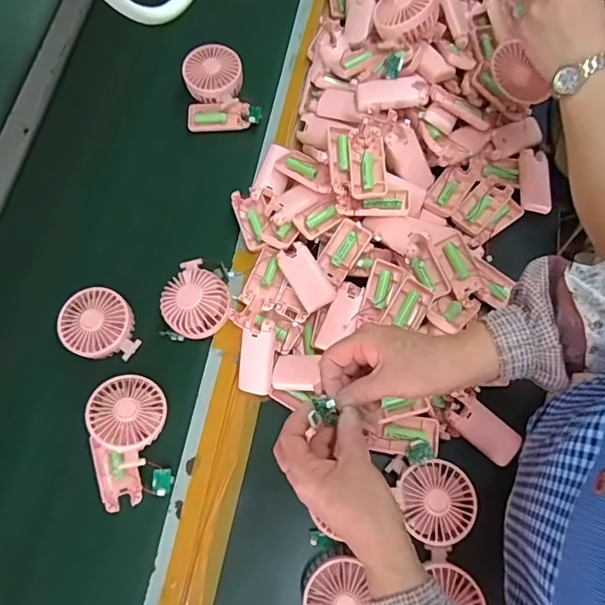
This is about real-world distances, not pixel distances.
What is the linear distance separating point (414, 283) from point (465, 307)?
3.06 inches

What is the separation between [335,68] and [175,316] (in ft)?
1.437

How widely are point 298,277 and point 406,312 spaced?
0.475 ft

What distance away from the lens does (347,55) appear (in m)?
0.729

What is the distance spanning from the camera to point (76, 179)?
0.795 metres

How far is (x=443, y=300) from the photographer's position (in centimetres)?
62.0

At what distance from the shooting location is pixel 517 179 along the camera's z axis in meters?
0.703

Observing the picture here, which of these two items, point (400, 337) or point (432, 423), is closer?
point (400, 337)

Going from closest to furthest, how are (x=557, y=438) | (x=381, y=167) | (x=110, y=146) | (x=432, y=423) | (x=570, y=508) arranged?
(x=570, y=508)
(x=557, y=438)
(x=432, y=423)
(x=381, y=167)
(x=110, y=146)

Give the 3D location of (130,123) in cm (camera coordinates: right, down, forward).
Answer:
(-27.6, -28.7, 77.7)

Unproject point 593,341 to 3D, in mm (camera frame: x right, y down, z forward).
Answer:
(210, 28, 349)

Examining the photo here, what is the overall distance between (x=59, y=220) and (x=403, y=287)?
0.578 metres

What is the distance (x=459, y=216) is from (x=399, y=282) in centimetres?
14.4

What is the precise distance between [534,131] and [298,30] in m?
0.406

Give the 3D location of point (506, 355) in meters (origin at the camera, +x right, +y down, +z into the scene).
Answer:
(0.152, 0.040, 0.360)

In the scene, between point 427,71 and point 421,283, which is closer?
point 421,283

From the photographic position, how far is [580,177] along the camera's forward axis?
1.727ft

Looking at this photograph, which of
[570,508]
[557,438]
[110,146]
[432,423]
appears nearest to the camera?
[570,508]

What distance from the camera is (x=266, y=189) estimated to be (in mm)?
684

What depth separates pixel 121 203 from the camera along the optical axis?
0.824 meters

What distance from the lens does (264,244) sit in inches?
26.10

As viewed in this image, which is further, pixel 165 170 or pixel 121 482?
pixel 165 170

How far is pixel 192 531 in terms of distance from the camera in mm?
565
